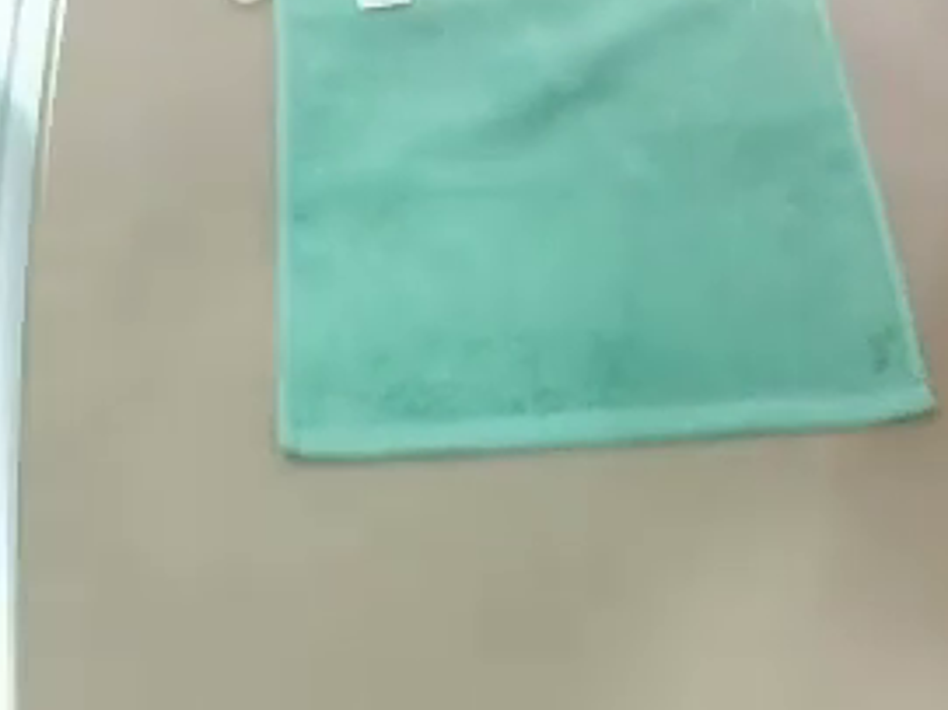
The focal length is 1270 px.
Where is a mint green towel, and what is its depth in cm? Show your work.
Position in the image: (582, 208)
Opposite edges: (281, 212), (875, 194)
Span in pixels = sqrt((875 - 281)^2 + (212 - 194)^2) = 594 px
Real span: about 34.2 cm
Depth = focal length * real span / span in pixels = 1270 * 34.2 / 594 = 73.1 cm
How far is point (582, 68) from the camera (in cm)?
72.3
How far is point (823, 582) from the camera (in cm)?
62.3
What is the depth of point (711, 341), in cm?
66.4
